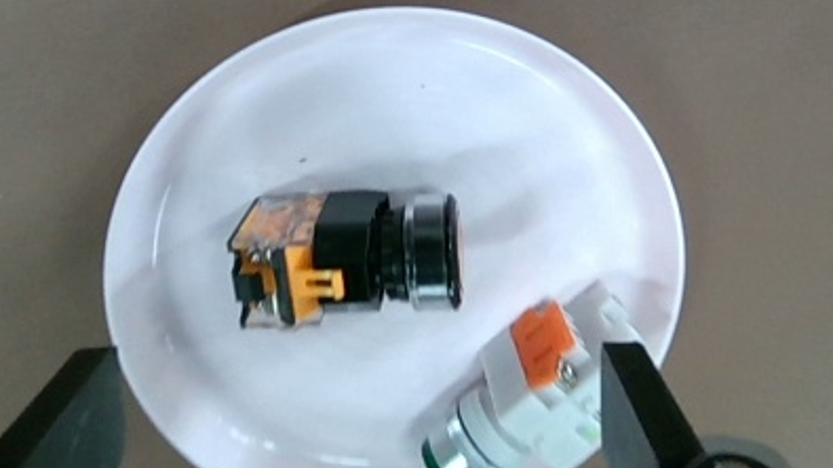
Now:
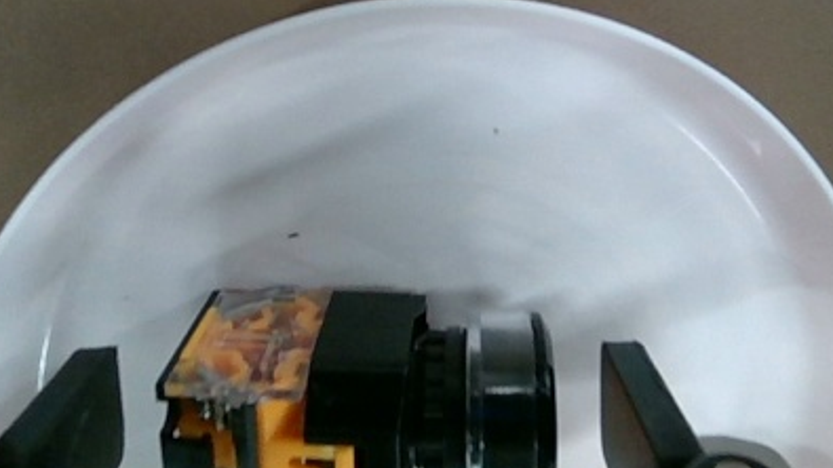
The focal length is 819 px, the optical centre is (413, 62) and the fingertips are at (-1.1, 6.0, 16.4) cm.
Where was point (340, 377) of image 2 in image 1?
[331, 233]
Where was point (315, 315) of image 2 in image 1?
[317, 205]
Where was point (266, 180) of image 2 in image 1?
[285, 127]
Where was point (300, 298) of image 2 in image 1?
[309, 198]
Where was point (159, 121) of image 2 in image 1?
[216, 95]
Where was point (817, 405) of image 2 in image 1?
[649, 250]
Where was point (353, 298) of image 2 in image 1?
[340, 195]
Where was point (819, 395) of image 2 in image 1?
[650, 243]
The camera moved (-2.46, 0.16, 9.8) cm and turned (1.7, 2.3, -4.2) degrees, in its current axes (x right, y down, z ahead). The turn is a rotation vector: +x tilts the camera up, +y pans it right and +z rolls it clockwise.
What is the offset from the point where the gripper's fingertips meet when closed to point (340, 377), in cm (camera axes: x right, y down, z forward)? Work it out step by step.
Same point in image 1: (331, 233)
Lens distortion: small
With the camera's turn undone = (331, 233) rotated by (-1.7, -2.3, 4.2) degrees = (284, 252)
Shift in y = 252 - 377 = -125 px
Pixels from centre = 252 - 62 = 190 px
Depth = (focal length × move down - pixels from centre × move ahead) / shift = (819 × 0.16 - 190 × 9.8) / (-125) = (131.04 - 1862) / (-125) = -1730.96 / (-125) = 13.8 cm
Right of the camera = (x - centre x) × depth / focal length = (340 - 413) × 13.8 / 819 = -1.2 cm
Down from the camera = (y - centre y) × depth / focal length = (377 - 62) × 13.8 / 819 = 5.3 cm
From the fingertips = (right, down, depth) - fingertips = (-1.2, 5.3, 13.8) - (-1.1, 6.0, 16.4) = (-0.1, -0.7, -2.6) cm
Between the fingers? yes
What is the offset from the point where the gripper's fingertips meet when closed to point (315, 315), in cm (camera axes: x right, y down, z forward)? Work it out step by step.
Same point in image 1: (317, 205)
Lens distortion: small
With the camera's turn undone = (317, 205) rotated by (-1.7, -2.3, 4.2) degrees = (272, 222)
Shift in y = 222 - 315 = -93 px
Pixels from centre = 222 - 62 = 160 px
Depth = (focal length × move down - pixels from centre × move ahead) / shift = (819 × 0.16 - 160 × 9.8) / (-93) = (131.04 - 1568) / (-93) = -1436.96 / (-93) = 15.5 cm
Right of the camera = (x - centre x) × depth / focal length = (315 - 413) × 15.5 / 819 = -1.9 cm
Down from the camera = (y - centre y) × depth / focal length = (315 - 62) × 15.5 / 819 = 4.8 cm
From the fingertips = (right, down, depth) - fingertips = (-1.9, 4.8, 15.5) - (-1.1, 6.0, 16.4) = (-0.8, -1.2, -0.9) cm
Between the fingers? maybe
